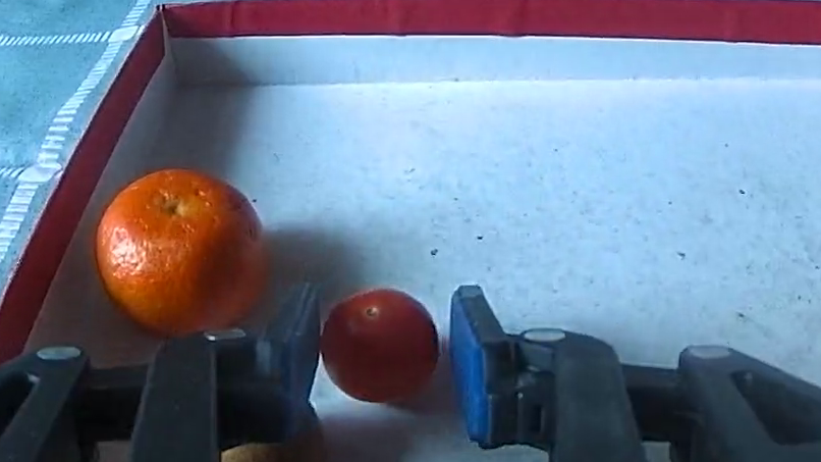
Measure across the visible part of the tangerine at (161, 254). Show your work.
Physical size ≈ 4.3 cm
Opposite edges: (94, 267), (264, 236)
Apparent size = sqrt((264 - 94)^2 + (267 - 236)^2) = 173 px
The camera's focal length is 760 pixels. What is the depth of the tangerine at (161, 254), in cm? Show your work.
Depth = focal length * physical size / apparent size = 760 * 4.3 / 173 = 18.9 cm
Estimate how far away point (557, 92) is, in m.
0.280
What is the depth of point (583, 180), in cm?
23.8
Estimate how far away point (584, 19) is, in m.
0.279
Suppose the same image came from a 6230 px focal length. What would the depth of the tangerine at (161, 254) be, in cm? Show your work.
Depth = focal length * physical size / apparent size = 6230 * 4.3 / 173 = 154.8 cm
